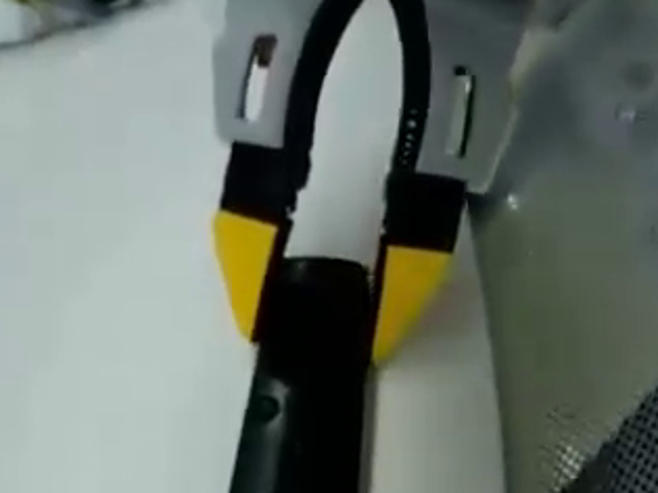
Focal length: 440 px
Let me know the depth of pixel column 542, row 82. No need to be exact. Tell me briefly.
0.23 metres or so.
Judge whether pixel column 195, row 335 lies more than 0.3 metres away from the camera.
Nope
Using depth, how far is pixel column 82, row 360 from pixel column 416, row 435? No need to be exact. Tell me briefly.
Close to 0.13 metres.
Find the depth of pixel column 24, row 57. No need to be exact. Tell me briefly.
0.44 metres, roughly.
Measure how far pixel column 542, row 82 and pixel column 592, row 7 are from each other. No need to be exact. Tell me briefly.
Just about 0.06 metres.
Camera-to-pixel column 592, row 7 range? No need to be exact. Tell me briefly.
Approximately 0.19 metres.
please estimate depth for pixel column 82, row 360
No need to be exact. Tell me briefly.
Approximately 0.15 metres.
